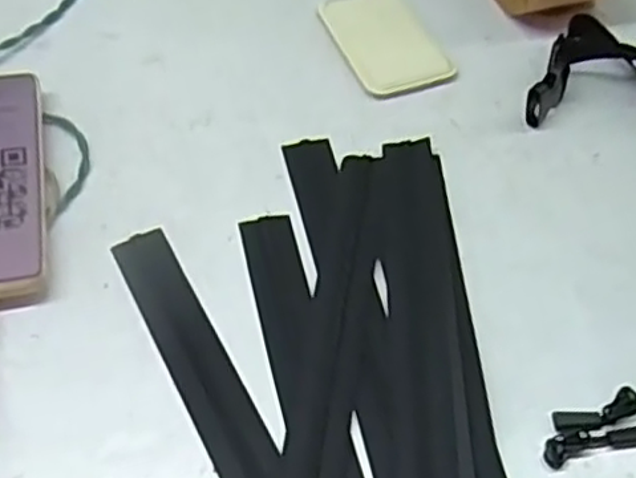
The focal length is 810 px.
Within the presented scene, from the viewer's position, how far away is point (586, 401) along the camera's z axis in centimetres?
41.3

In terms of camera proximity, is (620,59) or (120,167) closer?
(120,167)

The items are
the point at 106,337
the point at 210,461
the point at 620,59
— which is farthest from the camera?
the point at 620,59

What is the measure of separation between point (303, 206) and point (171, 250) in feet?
0.27

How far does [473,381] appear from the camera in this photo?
417 mm

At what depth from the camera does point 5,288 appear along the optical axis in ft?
1.41

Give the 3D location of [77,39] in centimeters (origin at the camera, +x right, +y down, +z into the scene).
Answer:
(-16.6, -13.8, 56.4)

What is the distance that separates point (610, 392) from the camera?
416 mm

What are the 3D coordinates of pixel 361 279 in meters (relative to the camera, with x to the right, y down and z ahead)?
(0.025, 0.023, 0.455)

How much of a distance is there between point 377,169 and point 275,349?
139 millimetres

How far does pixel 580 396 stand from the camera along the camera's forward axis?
41.5 centimetres

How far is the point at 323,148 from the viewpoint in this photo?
51.3 centimetres

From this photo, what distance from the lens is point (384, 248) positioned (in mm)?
467

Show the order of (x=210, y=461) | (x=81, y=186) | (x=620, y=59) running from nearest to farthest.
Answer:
(x=210, y=461) < (x=81, y=186) < (x=620, y=59)

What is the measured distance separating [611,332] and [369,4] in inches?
11.62

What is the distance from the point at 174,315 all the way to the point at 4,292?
0.290 ft

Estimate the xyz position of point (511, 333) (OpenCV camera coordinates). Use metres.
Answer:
(0.105, 0.051, 0.437)

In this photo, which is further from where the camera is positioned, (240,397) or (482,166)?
(482,166)

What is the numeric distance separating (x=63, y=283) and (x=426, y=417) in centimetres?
21.0

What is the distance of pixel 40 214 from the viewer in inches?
18.16

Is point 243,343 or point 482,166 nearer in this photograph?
point 243,343

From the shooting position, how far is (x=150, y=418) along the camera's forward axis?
1.326 feet

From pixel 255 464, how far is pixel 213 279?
0.11 meters
